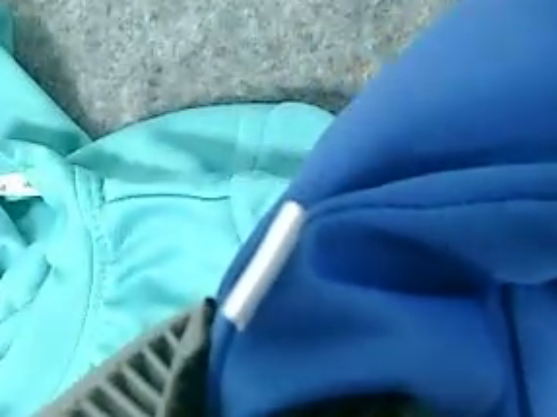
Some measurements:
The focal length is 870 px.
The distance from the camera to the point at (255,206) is 22.7cm.
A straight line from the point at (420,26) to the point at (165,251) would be 9.4cm long.
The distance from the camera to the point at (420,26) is 24.1cm.
